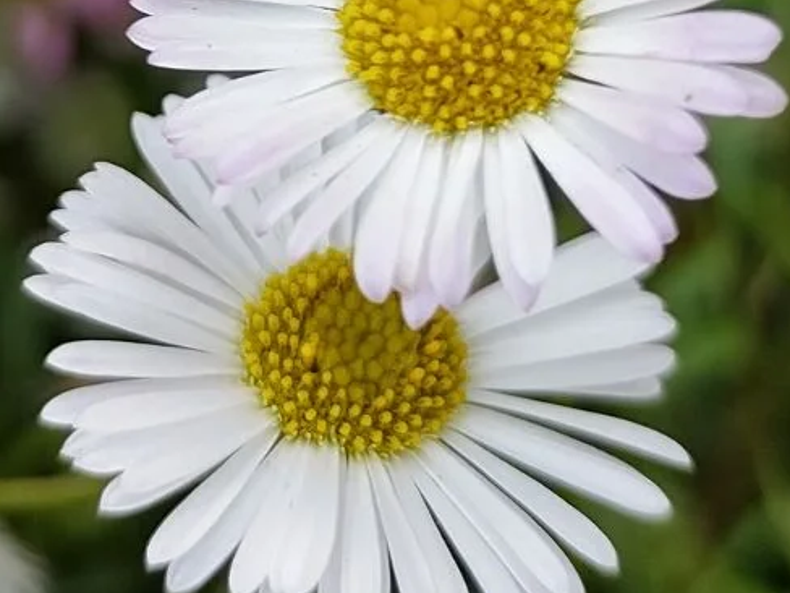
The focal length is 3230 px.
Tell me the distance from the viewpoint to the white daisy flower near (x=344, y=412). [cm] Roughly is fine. 11 centimetres
